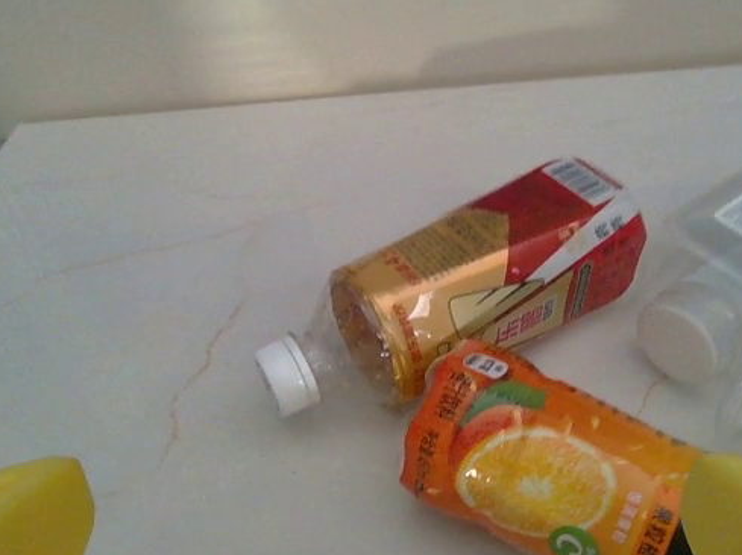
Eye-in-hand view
If the image were displayed upside down on a monitor, which of the red-and-gold bottle at (x=496, y=273) or the orange-labelled bottle at (x=571, y=486) would a viewer see further up the screen?
A. the orange-labelled bottle B. the red-and-gold bottle
A
Say someone nudges the red-and-gold bottle at (x=496, y=273) straight away from the middle of the picture. Would it slide right or left?
A. left B. right
B
